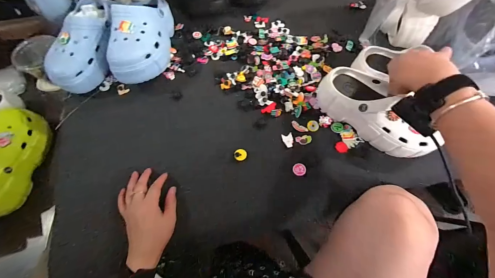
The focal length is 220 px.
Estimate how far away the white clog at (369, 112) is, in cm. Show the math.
Edge pixels: (324, 76), (434, 151)
Physical size ≈ 25.7 cm
Size in the image = √((434 − 324)² + (151 − 76)²) = 133 px
Distance = focal length × physical size ÷ size in the image = 220 × 25.7 ÷ 133 = 42.5 cm
